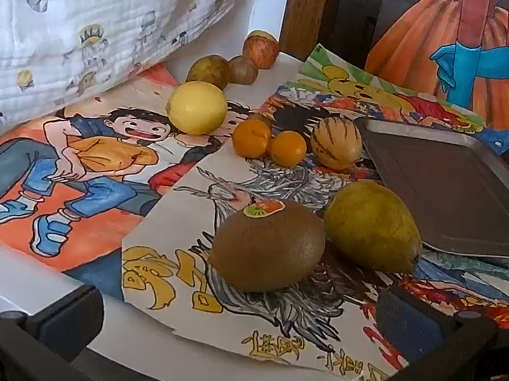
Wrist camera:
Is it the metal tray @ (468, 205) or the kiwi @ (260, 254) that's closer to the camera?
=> kiwi
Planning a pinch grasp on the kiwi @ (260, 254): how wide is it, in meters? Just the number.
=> 0.063
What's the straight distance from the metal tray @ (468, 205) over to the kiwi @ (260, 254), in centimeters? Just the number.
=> 29.1
